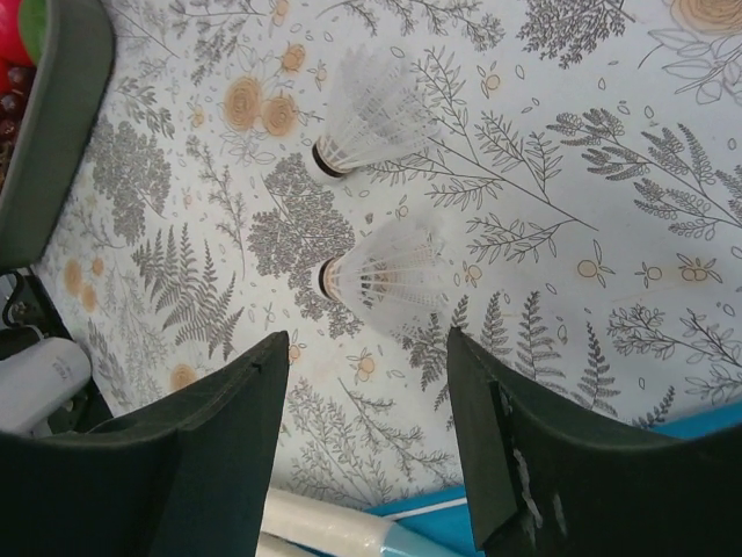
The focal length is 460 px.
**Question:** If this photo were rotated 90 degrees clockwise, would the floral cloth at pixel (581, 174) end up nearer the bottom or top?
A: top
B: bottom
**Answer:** B: bottom

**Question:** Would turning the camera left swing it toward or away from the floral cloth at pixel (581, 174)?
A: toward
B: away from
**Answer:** B: away from

